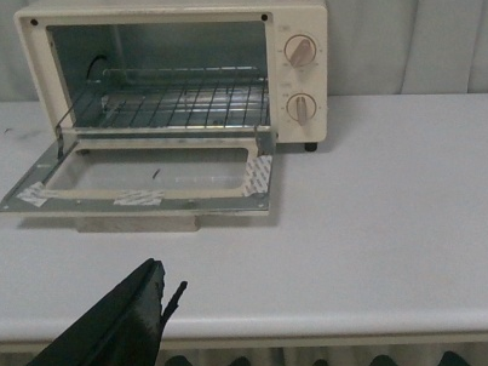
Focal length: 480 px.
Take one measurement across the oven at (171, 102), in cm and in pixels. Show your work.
Real span ≈ 35.2 cm
Edge pixels: (41, 102), (326, 102)
Span in pixels = 326 - 41 = 285 px
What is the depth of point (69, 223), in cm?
53.6
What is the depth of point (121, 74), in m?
0.758
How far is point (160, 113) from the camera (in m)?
0.677
